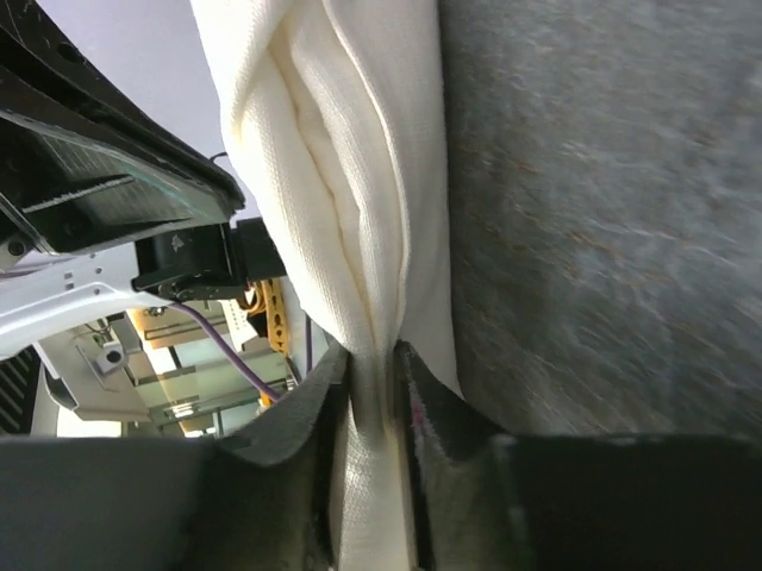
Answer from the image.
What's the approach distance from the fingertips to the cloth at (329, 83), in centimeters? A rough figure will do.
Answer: 4 centimeters
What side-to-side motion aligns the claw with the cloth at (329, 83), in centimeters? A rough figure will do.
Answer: 1 centimeter to the left
